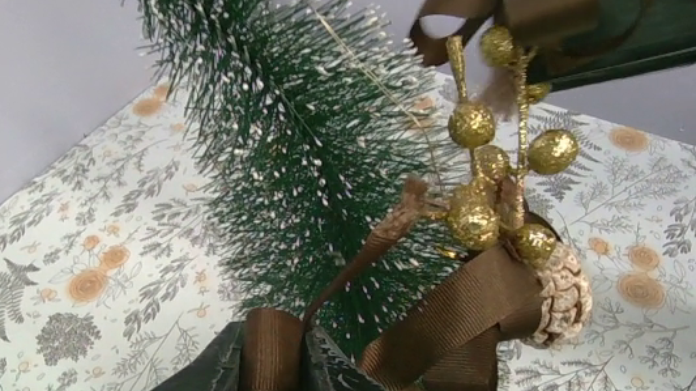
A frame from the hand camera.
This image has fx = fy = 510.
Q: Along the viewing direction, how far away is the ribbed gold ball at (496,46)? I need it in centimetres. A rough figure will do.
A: 17 centimetres
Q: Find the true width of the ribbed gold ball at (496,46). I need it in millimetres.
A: 11 millimetres
